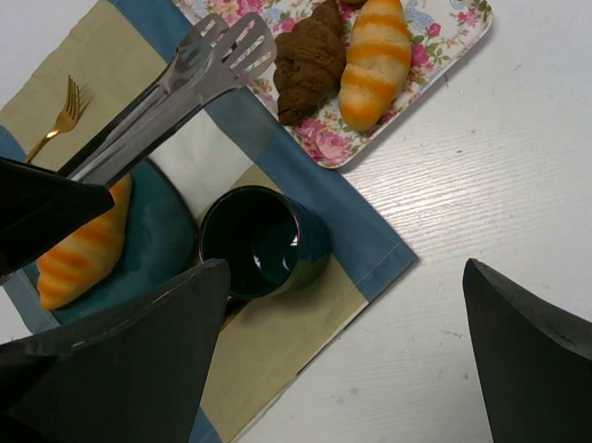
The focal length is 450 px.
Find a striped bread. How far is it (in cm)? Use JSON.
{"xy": [380, 53], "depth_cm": 39.2}
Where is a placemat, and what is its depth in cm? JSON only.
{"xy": [120, 45], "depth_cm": 50.0}
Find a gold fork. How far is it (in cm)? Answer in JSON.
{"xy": [70, 115], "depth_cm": 50.7}
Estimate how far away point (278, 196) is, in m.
0.347
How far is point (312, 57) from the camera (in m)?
0.397
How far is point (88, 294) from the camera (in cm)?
46.1
